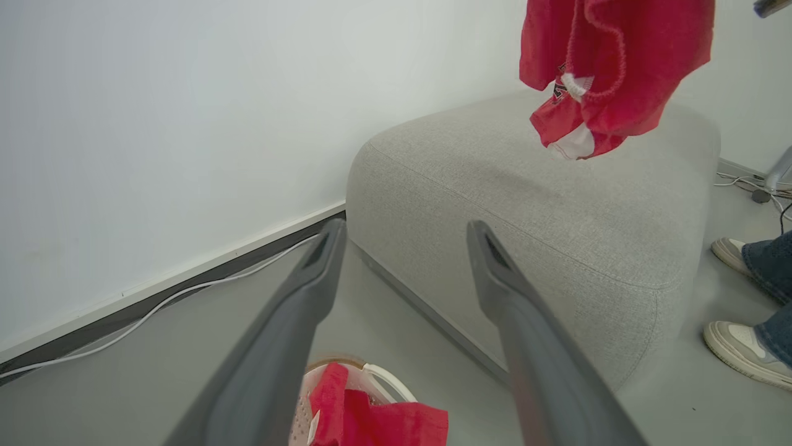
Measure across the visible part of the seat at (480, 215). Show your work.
Actual size ≈ 51.4 cm
Edges: (347, 188), (698, 259)
Apparent size = √((698 - 347)² + (259 - 188)²) = 358 px
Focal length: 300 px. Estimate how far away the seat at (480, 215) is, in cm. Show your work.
Distance from the camera = focal length · actual size / apparent size = 300 · 51.4 / 358 = 43.1 cm
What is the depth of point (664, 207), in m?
0.383
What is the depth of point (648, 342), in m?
0.306
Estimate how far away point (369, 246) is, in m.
0.577
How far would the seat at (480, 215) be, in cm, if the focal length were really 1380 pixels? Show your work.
Distance from the camera = focal length · actual size / apparent size = 1380 · 51.4 / 358 = 198.1 cm
